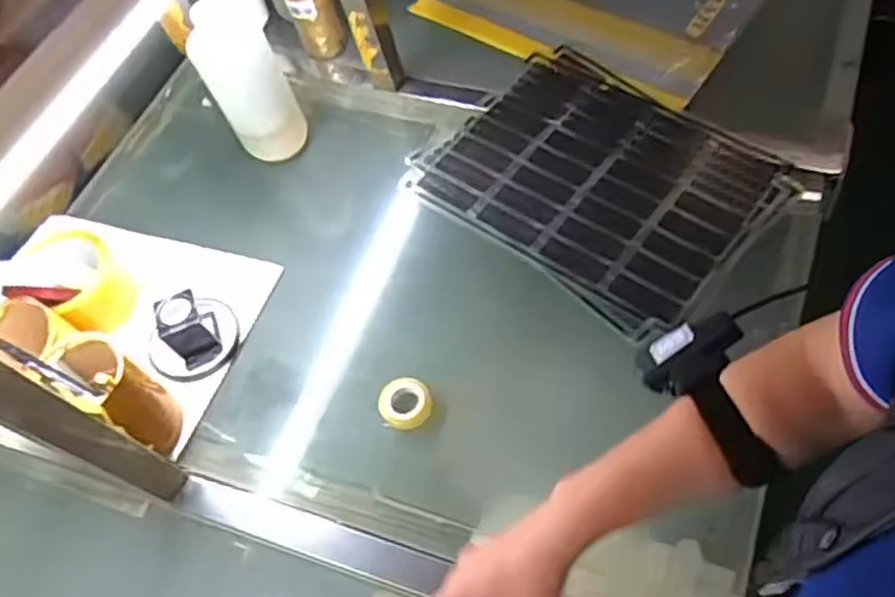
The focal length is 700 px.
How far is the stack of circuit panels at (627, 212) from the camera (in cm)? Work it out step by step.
Endpoints: (488, 101), (728, 265)
True span ~ 30.2 cm
Apparent span = sqrt((728 - 488)**2 + (265 - 101)**2) = 291 px
Depth = focal length * true span / apparent span = 700 * 30.2 / 291 = 72.6 cm
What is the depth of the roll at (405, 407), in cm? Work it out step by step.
Endpoints: (377, 404), (433, 404)
True span ~ 4.9 cm
Apparent span = 433 - 377 = 56 px
Depth = focal length * true span / apparent span = 700 * 4.9 / 56 = 61.3 cm
